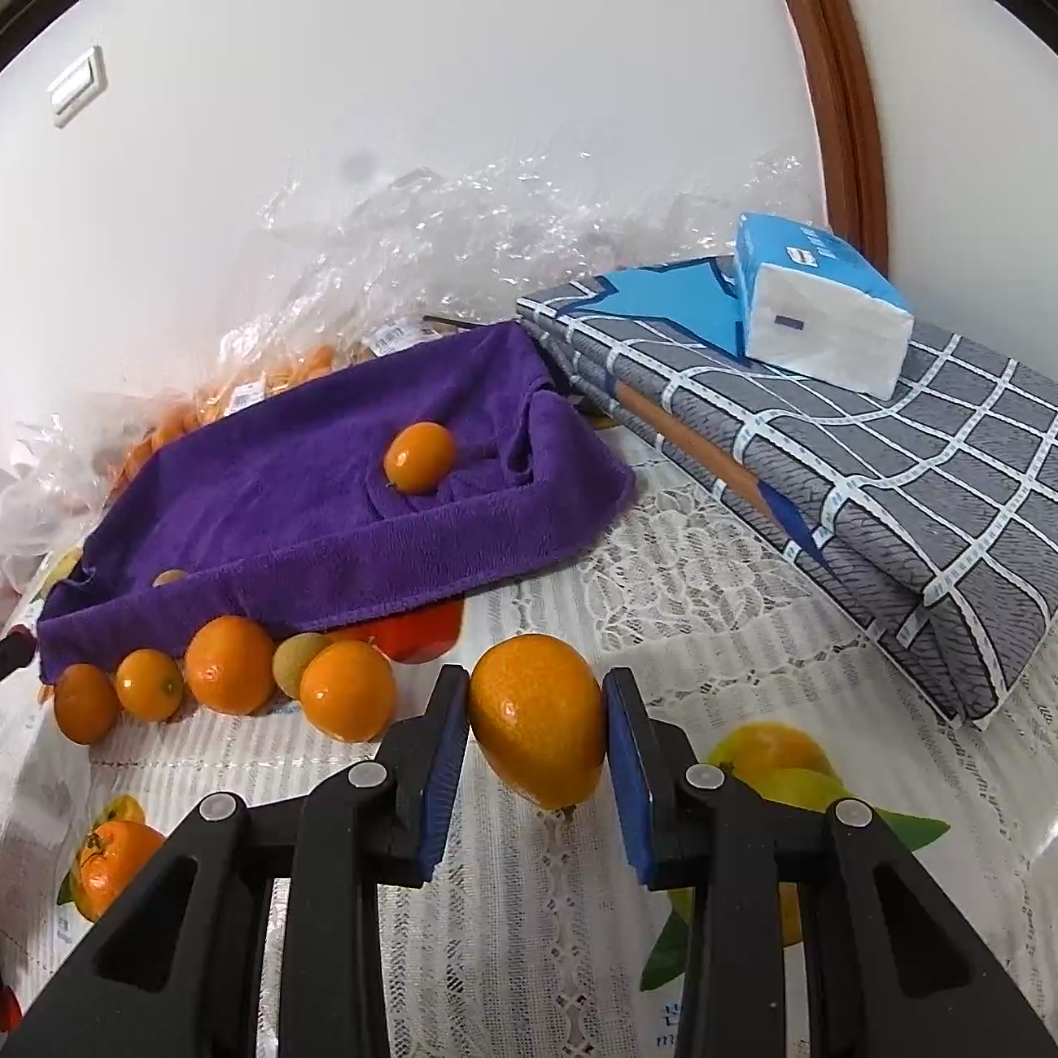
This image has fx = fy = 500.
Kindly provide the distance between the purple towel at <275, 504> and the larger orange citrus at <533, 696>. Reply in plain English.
Just about 23.6 centimeters.

